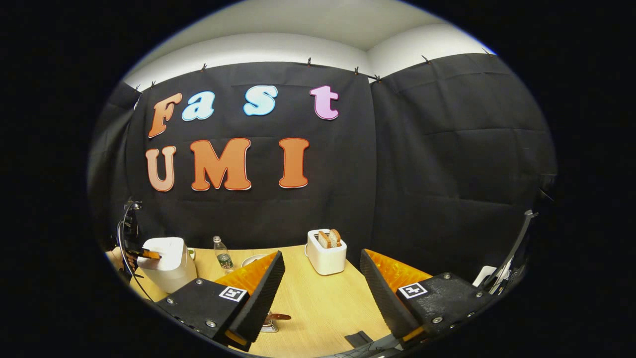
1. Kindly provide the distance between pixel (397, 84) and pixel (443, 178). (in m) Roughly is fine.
0.79
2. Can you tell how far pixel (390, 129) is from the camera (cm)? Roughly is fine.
92
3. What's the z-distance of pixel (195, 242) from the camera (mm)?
700
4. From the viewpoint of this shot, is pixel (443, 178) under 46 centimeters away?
no
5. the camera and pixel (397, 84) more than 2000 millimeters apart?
no
